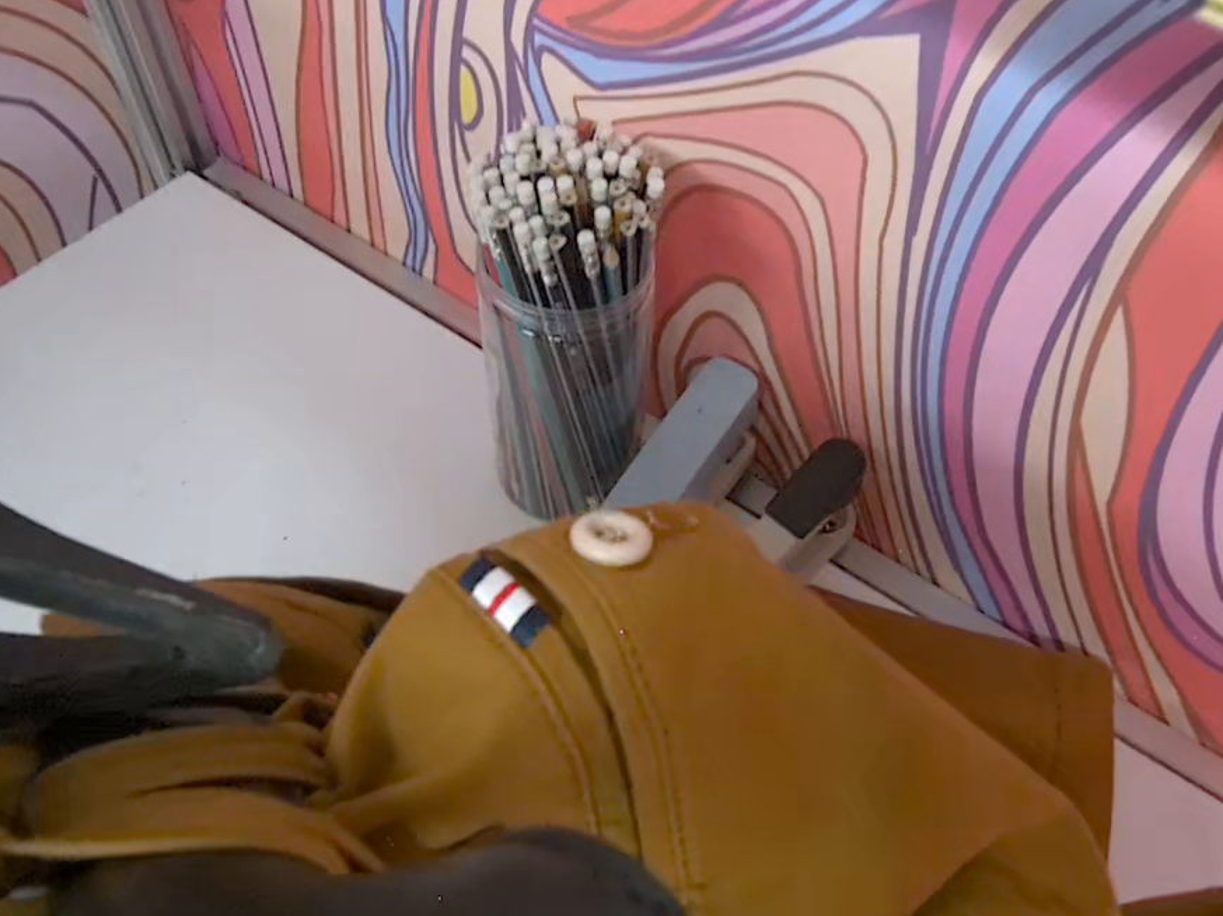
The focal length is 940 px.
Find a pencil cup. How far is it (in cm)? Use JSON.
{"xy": [570, 357], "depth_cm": 45.9}
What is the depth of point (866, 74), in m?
0.420
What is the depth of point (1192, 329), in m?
0.407
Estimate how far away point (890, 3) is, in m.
0.396
